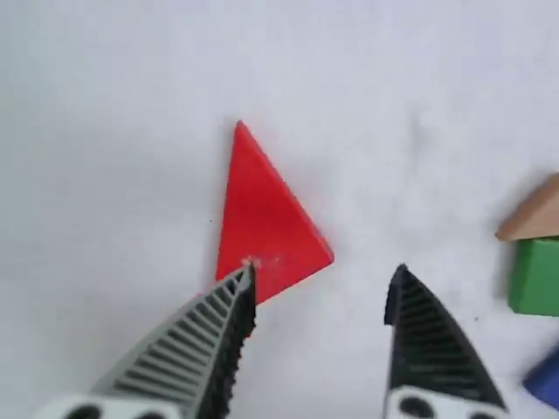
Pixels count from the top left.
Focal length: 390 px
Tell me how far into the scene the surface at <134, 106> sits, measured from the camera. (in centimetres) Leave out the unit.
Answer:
15.3
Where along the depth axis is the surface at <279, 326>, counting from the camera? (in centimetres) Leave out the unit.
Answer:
19.5
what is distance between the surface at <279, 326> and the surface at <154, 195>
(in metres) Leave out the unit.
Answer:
0.087
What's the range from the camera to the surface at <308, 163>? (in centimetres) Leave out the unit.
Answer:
16.3
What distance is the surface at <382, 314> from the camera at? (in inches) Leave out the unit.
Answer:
7.6
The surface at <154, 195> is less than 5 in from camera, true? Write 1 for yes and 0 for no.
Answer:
0
